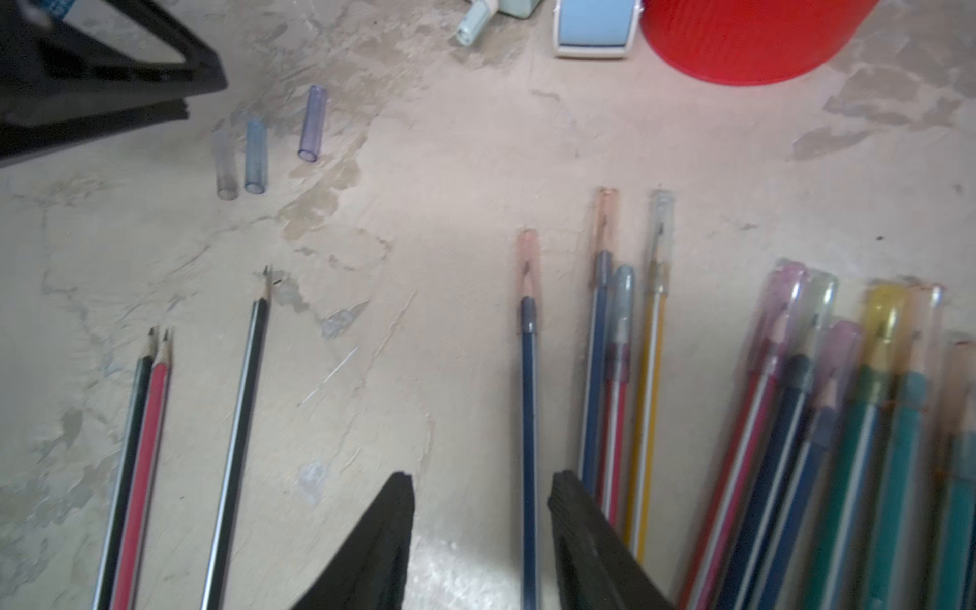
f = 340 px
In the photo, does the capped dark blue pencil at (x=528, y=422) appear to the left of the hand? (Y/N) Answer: N
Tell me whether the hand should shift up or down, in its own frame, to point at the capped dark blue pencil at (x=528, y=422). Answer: down
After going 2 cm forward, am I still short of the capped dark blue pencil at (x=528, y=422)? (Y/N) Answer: Y
